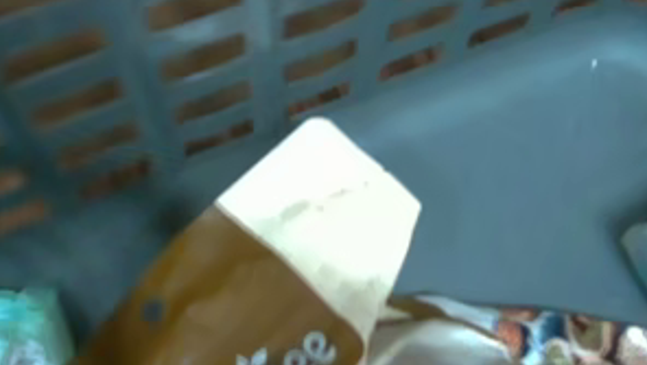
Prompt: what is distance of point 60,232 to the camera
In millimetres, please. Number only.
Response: 252

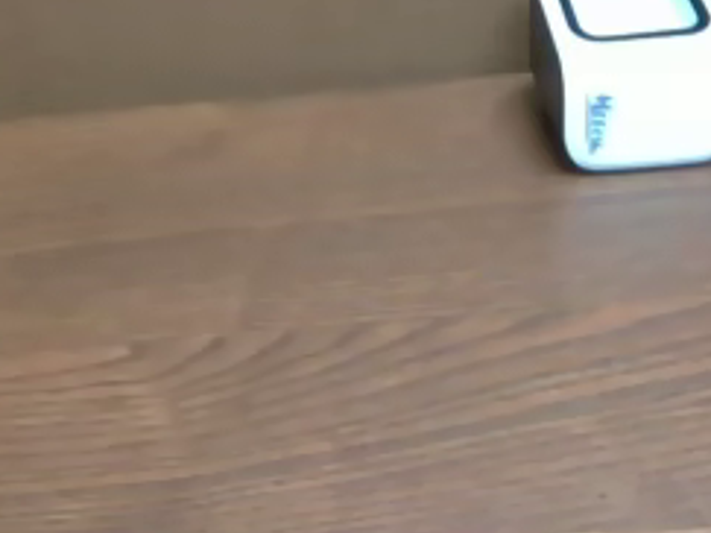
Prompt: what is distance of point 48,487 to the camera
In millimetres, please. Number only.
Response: 338

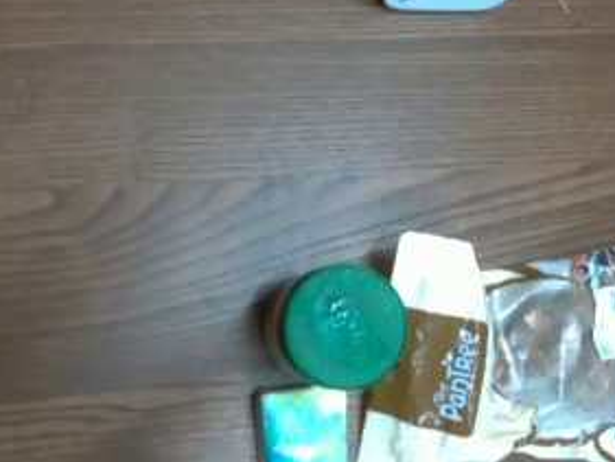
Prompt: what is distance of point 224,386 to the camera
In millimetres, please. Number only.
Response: 435

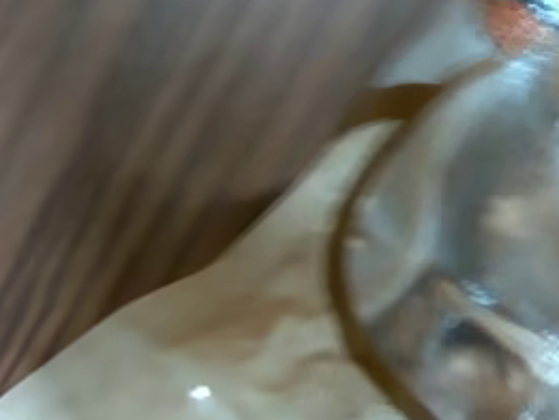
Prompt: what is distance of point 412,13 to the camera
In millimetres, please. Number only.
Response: 160

